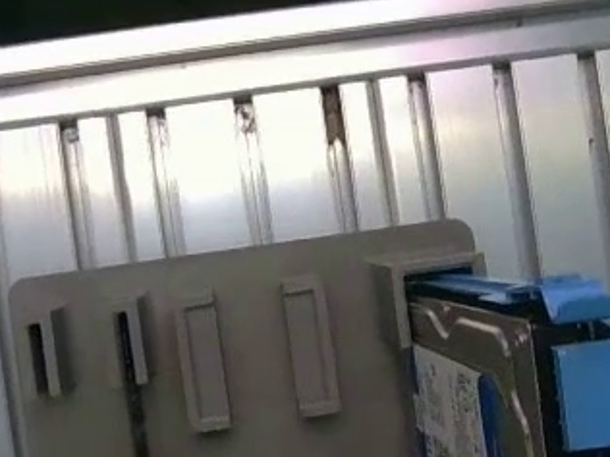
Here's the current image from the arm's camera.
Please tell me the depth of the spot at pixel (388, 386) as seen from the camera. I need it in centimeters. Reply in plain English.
The depth of the spot at pixel (388, 386) is 33.8 centimeters.
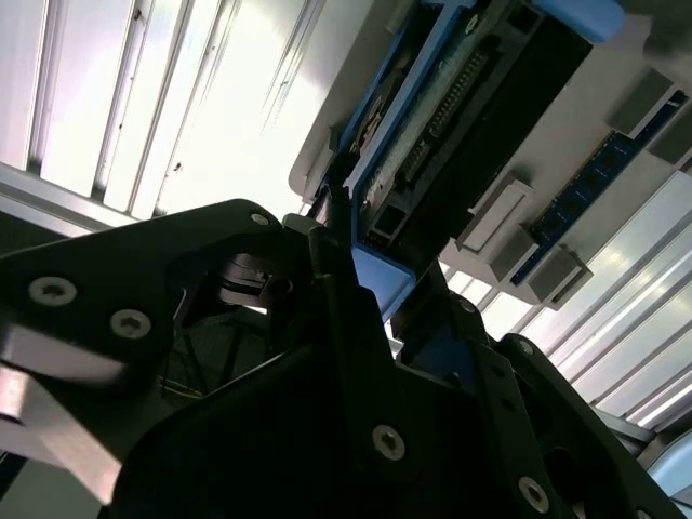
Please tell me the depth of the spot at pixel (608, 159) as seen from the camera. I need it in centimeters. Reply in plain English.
The depth of the spot at pixel (608, 159) is 24.3 centimeters.
